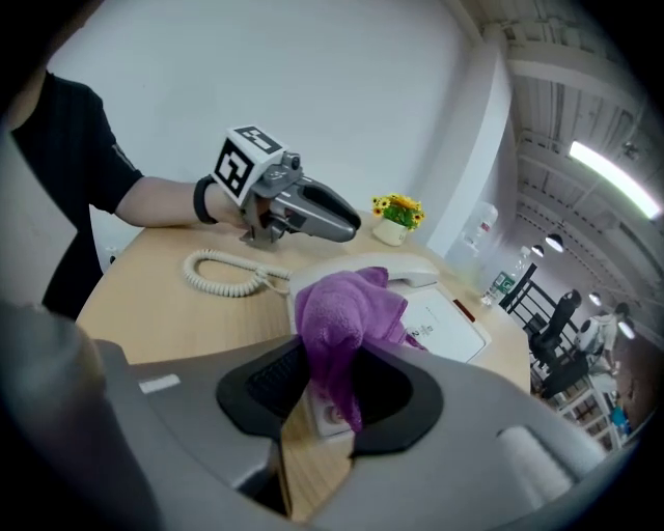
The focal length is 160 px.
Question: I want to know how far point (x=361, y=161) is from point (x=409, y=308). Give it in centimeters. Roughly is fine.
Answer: About 86cm, straight-line.

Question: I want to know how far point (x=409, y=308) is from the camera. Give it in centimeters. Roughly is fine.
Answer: That's 16cm.

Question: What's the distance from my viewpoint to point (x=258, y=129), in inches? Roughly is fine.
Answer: Looks like 6in.

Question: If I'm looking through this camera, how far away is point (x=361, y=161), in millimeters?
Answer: It's roughly 768mm from the lens.

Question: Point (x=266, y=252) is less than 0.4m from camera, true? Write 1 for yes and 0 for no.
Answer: 1

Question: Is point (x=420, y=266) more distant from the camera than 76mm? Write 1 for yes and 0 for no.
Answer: 1

